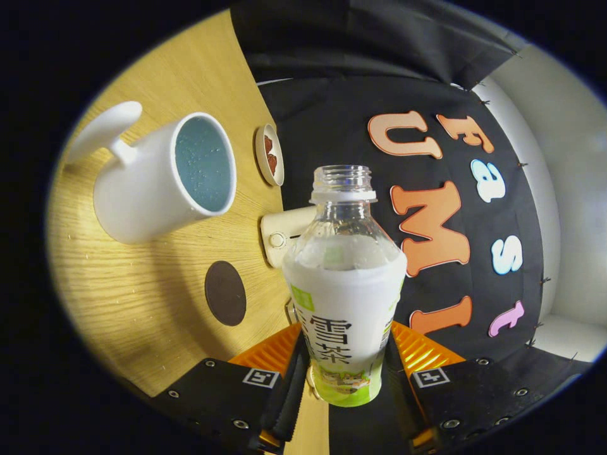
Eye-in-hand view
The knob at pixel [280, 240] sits 371 millimeters from the camera.
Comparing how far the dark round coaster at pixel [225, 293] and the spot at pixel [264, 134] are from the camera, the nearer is the dark round coaster at pixel [225, 293].
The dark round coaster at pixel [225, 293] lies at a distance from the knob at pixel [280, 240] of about 170 millimeters.
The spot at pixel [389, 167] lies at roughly 631 millimeters from the camera.
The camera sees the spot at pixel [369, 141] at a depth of 653 millimeters.
